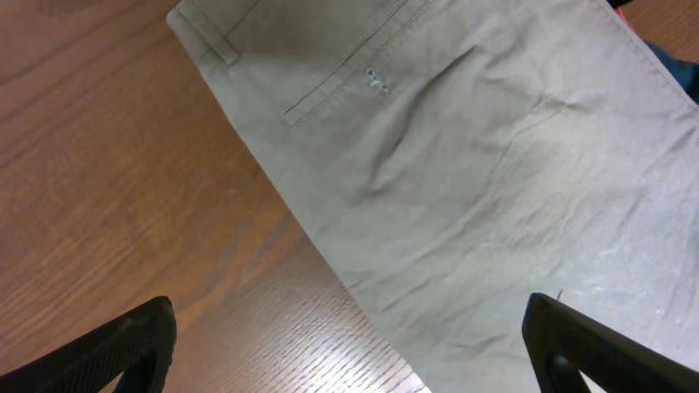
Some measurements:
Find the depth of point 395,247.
26.3cm
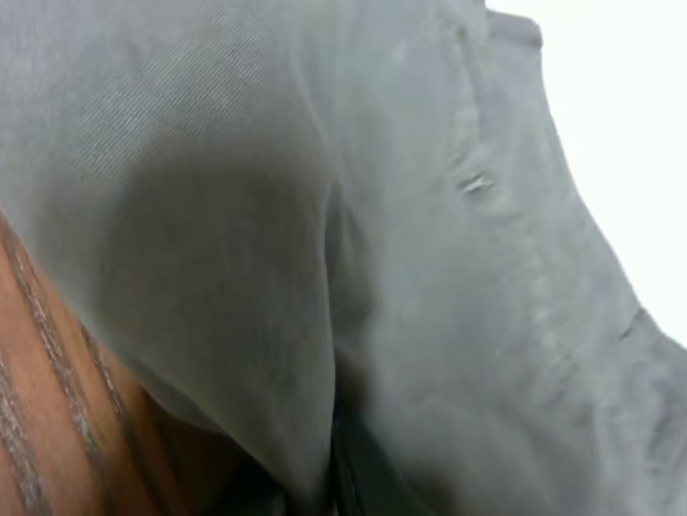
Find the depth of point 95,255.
10.2cm
